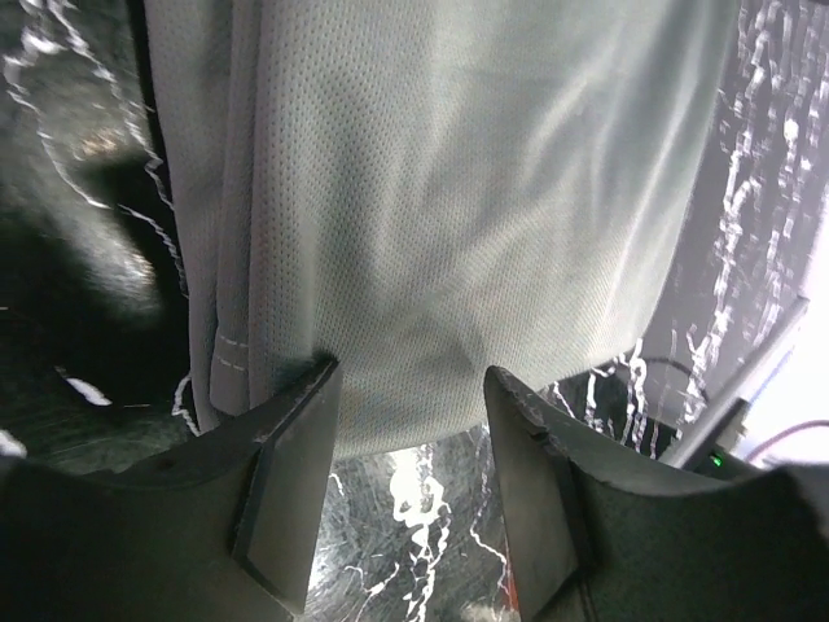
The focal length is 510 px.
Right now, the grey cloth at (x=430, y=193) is 55 mm from the gripper tips.
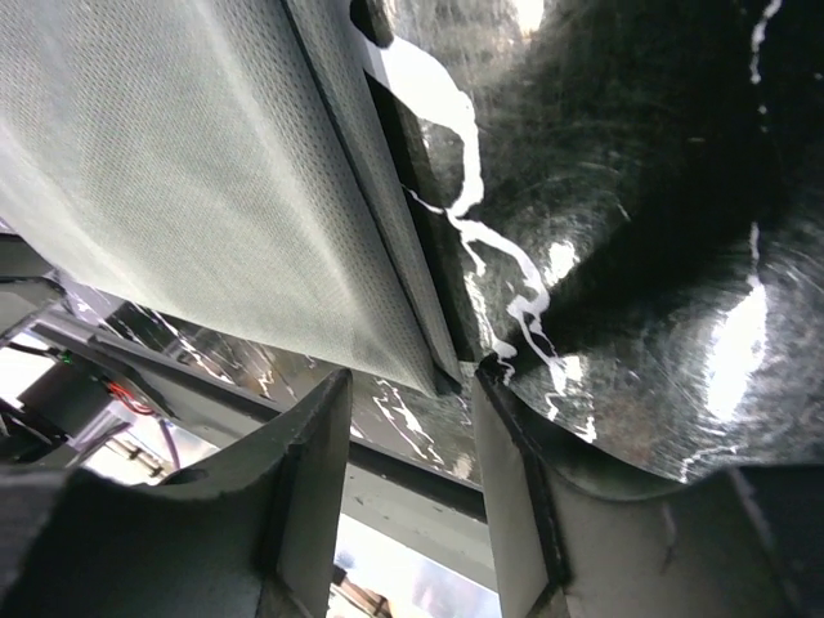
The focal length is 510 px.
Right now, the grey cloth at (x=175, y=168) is 86 mm from the gripper tips.
